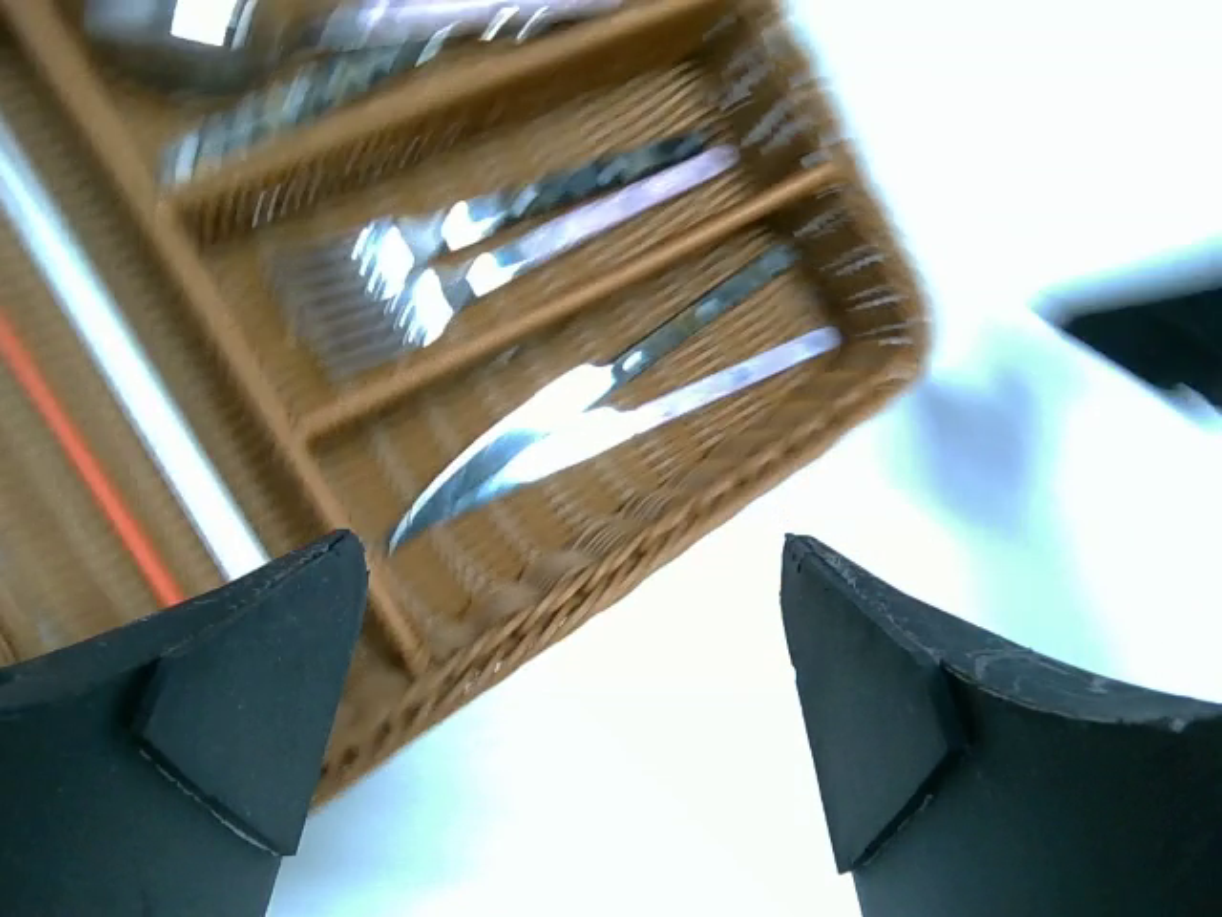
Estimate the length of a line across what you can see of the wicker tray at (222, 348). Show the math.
Real size ~ 29.4 cm
Edge pixels: (174, 393), (818, 94)
Size in the image = sqrt((818 - 174)**2 + (393 - 94)**2) = 710 px
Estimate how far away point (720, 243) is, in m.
0.363
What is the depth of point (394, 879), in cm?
29.6
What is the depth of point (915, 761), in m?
0.085
